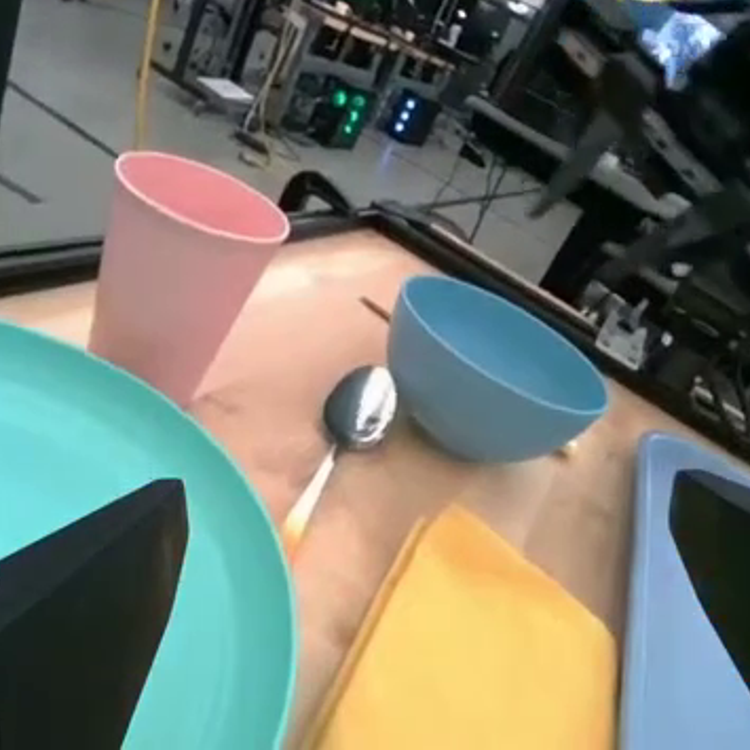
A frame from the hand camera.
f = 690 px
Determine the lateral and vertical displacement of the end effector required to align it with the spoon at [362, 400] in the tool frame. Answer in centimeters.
1.0 cm to the left and 9.6 cm down

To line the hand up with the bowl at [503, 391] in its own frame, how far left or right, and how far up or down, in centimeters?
6.7 cm to the right and 8.0 cm down

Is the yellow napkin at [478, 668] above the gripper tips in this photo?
no

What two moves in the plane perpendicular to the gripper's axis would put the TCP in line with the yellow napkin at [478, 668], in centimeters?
3.9 cm to the right and 15.7 cm down

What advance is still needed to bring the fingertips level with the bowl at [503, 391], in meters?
0.253 m

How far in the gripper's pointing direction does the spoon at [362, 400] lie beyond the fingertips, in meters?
0.278 m

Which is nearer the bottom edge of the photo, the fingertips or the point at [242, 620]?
the point at [242, 620]

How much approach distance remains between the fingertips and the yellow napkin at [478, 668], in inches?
5.1 in

